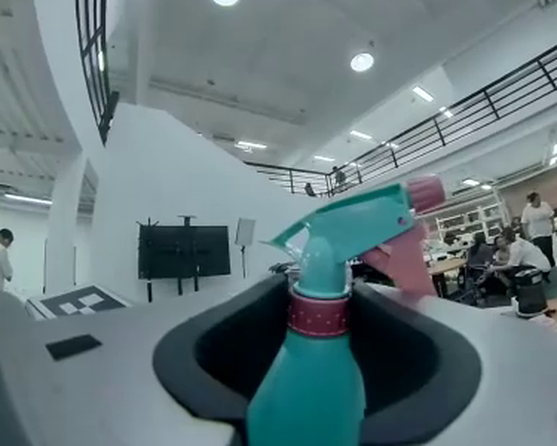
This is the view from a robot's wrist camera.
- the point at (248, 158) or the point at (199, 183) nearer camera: the point at (199, 183)
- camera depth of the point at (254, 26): 3.3 meters
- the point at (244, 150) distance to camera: 7.3 meters
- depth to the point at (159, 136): 3.2 meters
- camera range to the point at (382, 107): 5.1 meters
